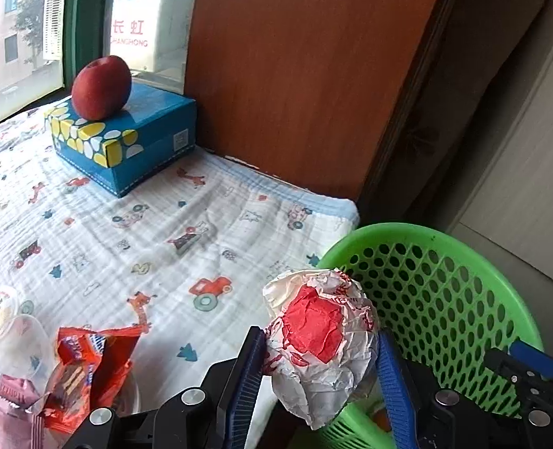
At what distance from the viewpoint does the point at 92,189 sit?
1.305ft

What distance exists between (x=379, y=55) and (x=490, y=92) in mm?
467

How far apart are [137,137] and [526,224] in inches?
27.59

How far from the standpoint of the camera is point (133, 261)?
31.6cm

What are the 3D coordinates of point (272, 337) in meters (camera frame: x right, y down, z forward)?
(-0.002, 0.042, 0.115)

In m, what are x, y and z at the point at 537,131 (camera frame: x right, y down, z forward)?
(0.452, -0.183, 0.412)

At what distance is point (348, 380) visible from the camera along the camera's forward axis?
0.336ft

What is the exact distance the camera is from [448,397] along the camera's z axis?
67 mm

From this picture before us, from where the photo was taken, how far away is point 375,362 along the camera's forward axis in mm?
108

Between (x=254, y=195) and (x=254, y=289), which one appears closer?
(x=254, y=289)

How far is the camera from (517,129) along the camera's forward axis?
43.6 centimetres

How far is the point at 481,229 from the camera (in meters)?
0.57

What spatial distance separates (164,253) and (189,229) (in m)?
0.05

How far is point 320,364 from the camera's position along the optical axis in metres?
0.10

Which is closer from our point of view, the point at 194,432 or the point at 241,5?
the point at 194,432

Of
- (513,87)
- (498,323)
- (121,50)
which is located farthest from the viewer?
(121,50)

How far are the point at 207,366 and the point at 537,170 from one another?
0.62m

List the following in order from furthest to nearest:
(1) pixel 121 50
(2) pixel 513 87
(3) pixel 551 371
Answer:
(1) pixel 121 50 > (2) pixel 513 87 > (3) pixel 551 371

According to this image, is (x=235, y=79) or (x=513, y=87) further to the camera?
(x=513, y=87)

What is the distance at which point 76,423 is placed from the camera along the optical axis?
6.32 inches

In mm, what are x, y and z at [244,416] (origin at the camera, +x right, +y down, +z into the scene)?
(-11, 53, 79)

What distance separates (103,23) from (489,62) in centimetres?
87.6

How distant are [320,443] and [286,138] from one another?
40.7cm
